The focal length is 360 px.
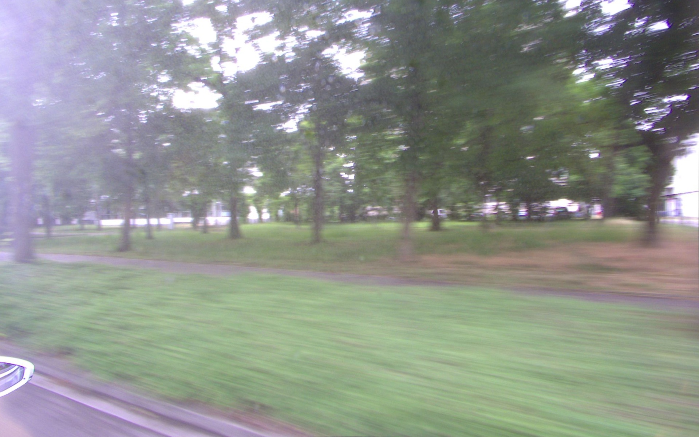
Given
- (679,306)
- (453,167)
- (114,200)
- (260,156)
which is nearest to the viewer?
(679,306)

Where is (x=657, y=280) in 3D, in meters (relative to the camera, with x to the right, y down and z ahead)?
(5.59, 0.97, 6.49)

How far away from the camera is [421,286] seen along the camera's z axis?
22.5ft

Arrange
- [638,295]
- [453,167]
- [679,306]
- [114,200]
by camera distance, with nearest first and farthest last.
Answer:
[679,306] → [638,295] → [453,167] → [114,200]

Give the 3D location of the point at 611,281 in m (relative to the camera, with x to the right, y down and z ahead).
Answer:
(4.87, 1.00, 6.67)

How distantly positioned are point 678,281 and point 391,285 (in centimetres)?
509

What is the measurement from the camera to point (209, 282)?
5452 millimetres

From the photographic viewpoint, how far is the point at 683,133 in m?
8.08

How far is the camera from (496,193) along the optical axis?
80.6 ft

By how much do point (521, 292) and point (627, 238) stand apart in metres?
7.56

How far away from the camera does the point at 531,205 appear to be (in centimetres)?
3217

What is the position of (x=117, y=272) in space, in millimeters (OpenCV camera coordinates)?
(-4057, 794, 6222)

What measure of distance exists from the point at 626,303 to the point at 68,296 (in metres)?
8.13

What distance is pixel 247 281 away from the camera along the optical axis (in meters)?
5.03

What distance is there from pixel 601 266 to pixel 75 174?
2066 centimetres

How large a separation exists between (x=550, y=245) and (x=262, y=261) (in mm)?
8618

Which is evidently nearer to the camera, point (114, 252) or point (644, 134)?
point (644, 134)

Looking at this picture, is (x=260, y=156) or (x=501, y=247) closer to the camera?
(x=260, y=156)

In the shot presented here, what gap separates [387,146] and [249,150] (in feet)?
15.4

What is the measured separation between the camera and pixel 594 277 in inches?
273

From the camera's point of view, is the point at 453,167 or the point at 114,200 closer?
the point at 453,167

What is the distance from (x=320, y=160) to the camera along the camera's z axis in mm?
15412

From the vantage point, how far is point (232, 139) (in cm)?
791
